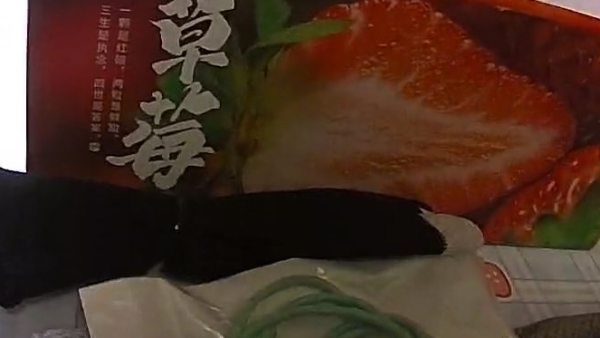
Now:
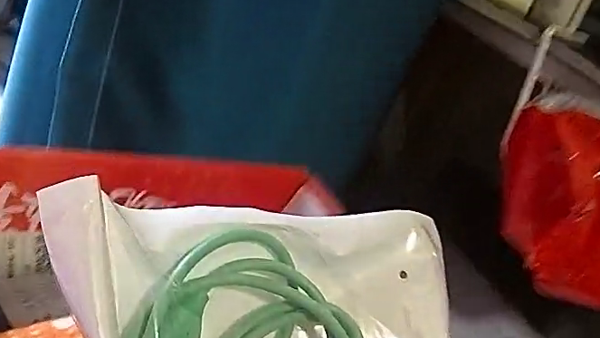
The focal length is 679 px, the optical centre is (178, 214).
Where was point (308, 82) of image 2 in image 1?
out of view
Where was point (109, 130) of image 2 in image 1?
out of view
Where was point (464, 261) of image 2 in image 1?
out of view
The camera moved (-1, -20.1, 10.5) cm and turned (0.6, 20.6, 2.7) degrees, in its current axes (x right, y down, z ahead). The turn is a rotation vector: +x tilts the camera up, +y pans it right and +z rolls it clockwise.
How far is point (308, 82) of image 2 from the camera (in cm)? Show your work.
Match in image 1: out of view, so can't triangulate
Depth by eye ≈ 49.9 cm
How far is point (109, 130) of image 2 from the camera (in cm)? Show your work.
Match in image 1: out of view, so can't triangulate
Depth by eye ≈ 48.1 cm
